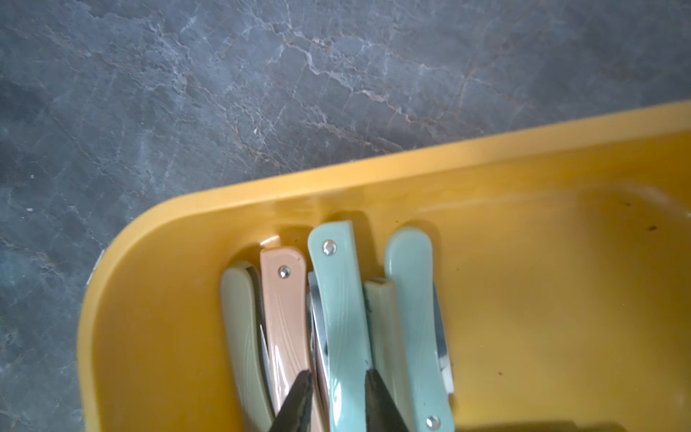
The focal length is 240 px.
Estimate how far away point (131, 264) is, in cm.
7.8
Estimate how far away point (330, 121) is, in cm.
13.3
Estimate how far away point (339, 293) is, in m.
0.11
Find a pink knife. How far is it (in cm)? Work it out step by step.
Position in the image: (285, 310)
Endpoints: (266, 330), (310, 327)
Size in pixels = √((310 − 266)² + (330 − 327)²) = 44 px
Real size ≈ 2.1 cm
Depth = focal length × real size / size in pixels = 240 × 2.1 / 44 = 11.5 cm
